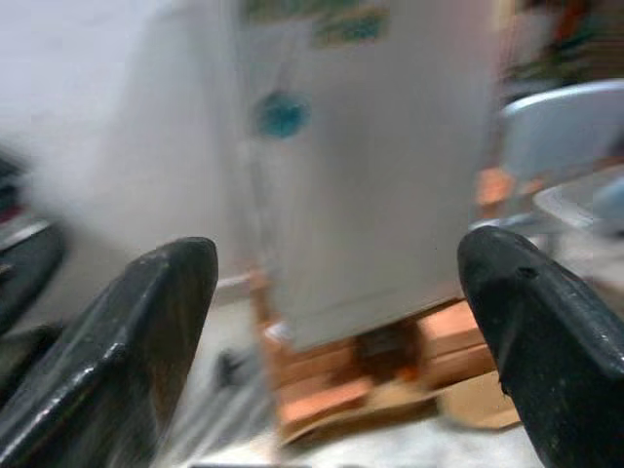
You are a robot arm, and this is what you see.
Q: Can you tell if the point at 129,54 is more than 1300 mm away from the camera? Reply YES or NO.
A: NO.
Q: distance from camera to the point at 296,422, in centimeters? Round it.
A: 89
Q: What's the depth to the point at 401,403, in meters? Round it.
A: 0.94
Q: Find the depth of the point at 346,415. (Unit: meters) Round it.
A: 0.89
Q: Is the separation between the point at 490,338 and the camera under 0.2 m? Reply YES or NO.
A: YES.
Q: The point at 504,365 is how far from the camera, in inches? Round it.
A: 3
